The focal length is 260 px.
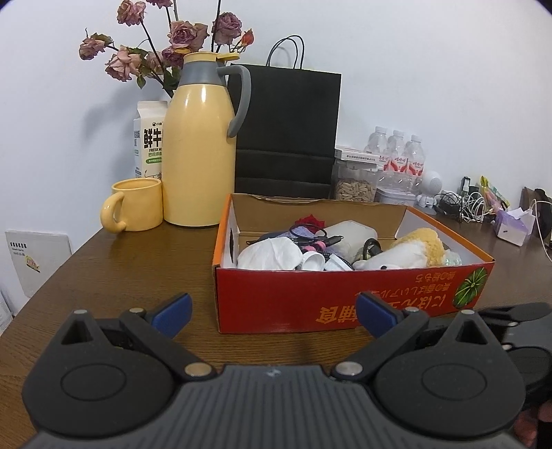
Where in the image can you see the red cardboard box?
[352, 297]

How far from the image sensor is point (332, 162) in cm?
56.5

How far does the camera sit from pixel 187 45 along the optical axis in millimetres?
364

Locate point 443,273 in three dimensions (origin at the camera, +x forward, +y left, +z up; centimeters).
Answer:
(21.7, -17.0, -4.3)

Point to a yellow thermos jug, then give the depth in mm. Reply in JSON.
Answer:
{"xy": [198, 148], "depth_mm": 394}

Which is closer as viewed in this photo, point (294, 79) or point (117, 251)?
point (117, 251)

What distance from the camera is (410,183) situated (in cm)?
66.9

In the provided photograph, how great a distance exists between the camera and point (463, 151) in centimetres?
69.5

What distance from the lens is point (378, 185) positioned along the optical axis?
2.156 feet

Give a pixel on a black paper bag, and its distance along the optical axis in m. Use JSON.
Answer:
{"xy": [286, 127], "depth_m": 0.537}

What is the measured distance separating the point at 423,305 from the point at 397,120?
0.61 metres

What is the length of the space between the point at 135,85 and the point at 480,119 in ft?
3.74

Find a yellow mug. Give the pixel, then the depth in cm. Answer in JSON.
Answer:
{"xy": [135, 205], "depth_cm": 38.6}

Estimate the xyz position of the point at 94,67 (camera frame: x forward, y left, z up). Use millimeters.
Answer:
(496, 524, 472)

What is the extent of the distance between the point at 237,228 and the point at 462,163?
821 millimetres

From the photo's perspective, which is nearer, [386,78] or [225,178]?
[225,178]

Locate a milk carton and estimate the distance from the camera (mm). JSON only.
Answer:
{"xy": [150, 138], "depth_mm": 449}

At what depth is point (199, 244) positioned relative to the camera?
0.38 m

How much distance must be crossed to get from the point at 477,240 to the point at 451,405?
0.68 meters

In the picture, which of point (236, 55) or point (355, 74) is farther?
point (355, 74)

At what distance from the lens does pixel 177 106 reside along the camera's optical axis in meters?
0.37

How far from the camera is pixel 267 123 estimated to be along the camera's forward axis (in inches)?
20.95
